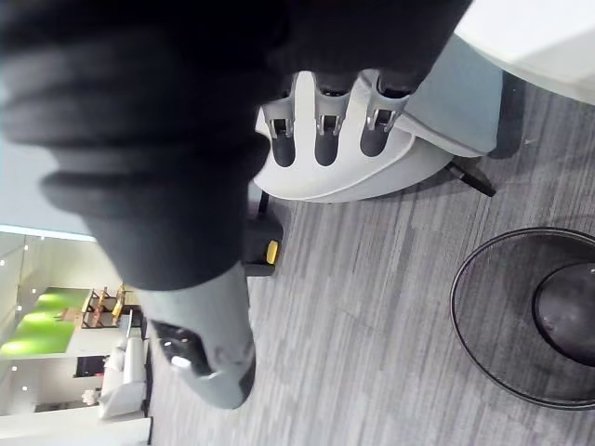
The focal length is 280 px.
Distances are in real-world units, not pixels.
Q: Length of the straight line joining the spot at x=430, y=337 and the spot at x=548, y=392?
A: Straight line: 23.8 cm.
Q: What's the straight distance from the spot at x=444, y=212 over to the spot at x=423, y=413?
A: Close to 50.8 cm.
Q: Estimate depth: the spot at x=350, y=282.
A: Roughly 100.0 cm.
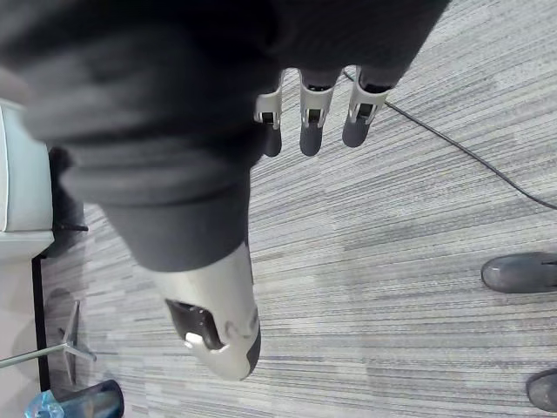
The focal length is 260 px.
Q: Length of the straight line joining the spot at x=286, y=286 and the spot at x=101, y=264?
A: Straight line: 106.1 cm.
Q: What's the straight distance from the spot at x=453, y=354 over to the spot at x=250, y=312?
A: Close to 59.0 cm.
Q: Estimate depth: the spot at x=286, y=286.
A: Roughly 69.7 cm.
